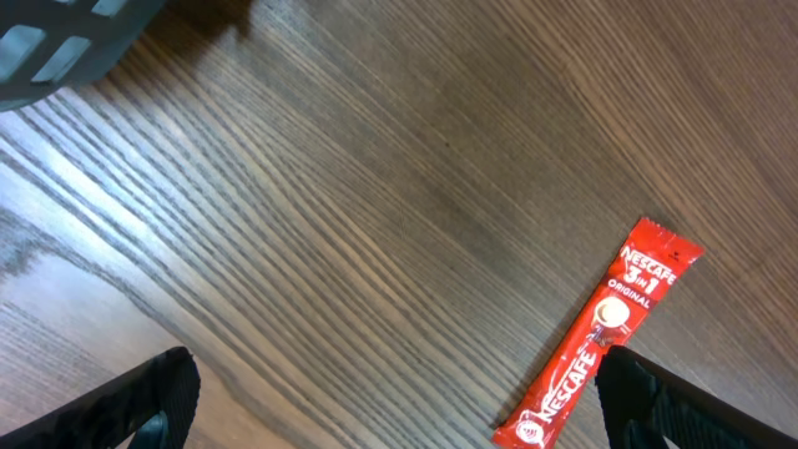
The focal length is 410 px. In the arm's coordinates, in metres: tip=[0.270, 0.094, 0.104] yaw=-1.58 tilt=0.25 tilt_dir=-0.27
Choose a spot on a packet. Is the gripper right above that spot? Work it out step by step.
Packet: at (657, 255)
Going straight down, the gripper lands at: (384, 239)
Error right in the image ≈ 0.146 m
Error up in the image ≈ -0.007 m
Image right, in the arm's axes = (cos(yaw), sin(yaw)) = (cos(-1.58), sin(-1.58)) = (-0.009, -1.000)
Image up, in the arm's axes = (-sin(yaw), cos(yaw)) = (1.000, -0.009)
Move = error right · image right + error up · image up = 0.146 · (-0.009, -1.000) + (-0.007) · (1.000, -0.009) = (-0.008, -0.146) m
Goal = tip + move = (0.270, 0.094) + (-0.008, -0.146) = (0.262, -0.052) m
Length of the move = √((-0.008)² + (-0.146)²) = 0.146 m
Lined up (within 0.02 m)? 0.146 ≥ 0.02, so no
